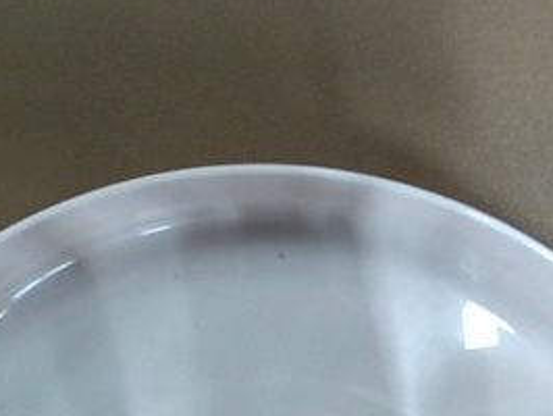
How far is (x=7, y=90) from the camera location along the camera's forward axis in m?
0.16

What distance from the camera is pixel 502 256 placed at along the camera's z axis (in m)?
0.14

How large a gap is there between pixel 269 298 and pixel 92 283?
33 millimetres

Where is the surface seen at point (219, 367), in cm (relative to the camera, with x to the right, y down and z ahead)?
(-1.1, 3.0, 15.6)

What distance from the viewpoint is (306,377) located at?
154mm

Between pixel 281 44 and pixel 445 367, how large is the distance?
0.07m

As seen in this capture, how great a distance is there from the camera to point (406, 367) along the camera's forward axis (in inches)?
5.95

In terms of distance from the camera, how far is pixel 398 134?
155mm

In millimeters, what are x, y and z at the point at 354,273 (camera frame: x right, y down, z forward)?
(15, 12, 150)

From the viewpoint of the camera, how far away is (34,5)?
16.0 centimetres

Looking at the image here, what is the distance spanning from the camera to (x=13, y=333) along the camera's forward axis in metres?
0.16

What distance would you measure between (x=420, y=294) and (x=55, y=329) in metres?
0.07

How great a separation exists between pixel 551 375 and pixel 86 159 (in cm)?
9.8

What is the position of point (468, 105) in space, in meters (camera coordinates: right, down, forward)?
(0.038, -0.020, 0.154)

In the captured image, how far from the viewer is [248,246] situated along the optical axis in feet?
0.50

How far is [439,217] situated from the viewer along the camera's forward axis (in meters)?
0.14

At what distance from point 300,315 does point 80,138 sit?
0.06 metres

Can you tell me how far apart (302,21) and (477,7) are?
0.03 metres
